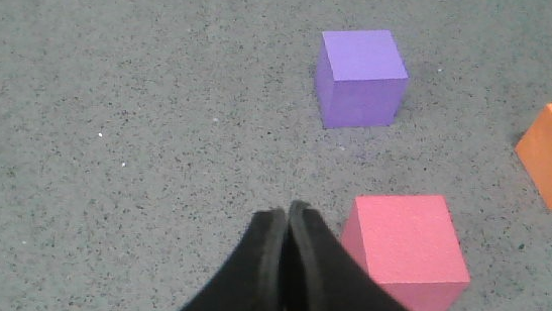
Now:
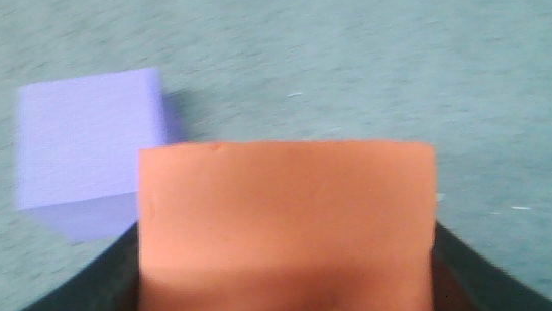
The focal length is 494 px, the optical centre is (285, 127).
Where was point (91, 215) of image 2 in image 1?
[360, 97]
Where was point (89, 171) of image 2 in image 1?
[370, 67]
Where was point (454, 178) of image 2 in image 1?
hidden
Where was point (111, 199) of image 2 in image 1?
[381, 82]
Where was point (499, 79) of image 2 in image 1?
out of view
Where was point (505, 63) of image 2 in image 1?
out of view
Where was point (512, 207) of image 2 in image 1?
out of view
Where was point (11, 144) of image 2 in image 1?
[279, 80]
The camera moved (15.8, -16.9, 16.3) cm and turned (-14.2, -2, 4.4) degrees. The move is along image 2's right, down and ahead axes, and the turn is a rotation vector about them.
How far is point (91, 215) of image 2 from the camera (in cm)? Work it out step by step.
Same point in image 1: (360, 97)
Lens distortion: small
With the camera's turn undone = (360, 97) rotated by (14.2, 2, -4.4) degrees = (374, -38)
Shift in x = 374 - 91 = 283 px
Pixels from centre = 374 - 285 = 89 px
Depth = (focal length * move right - pixels from centre * move ahead) / shift = (494 * 15.8 - 89 * 16.3) / 283 = (7805.2 - 1450.7) / 283 = 6354.5 / 283 = 22.5 cm
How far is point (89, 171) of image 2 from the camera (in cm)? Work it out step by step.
Same point in image 1: (370, 67)
Lens distortion: small
With the camera's turn undone = (370, 67) rotated by (14.2, 2, -4.4) degrees = (384, -72)
Shift in x = 384 - 89 = 295 px
Pixels from centre = 384 - 285 = 99 px
Depth = (focal length * move right - pixels from centre * move ahead) / shift = (494 * 15.8 - 99 * 16.3) / 295 = (7805.2 - 1613.7) / 295 = 6191.5 / 295 = 21.0 cm
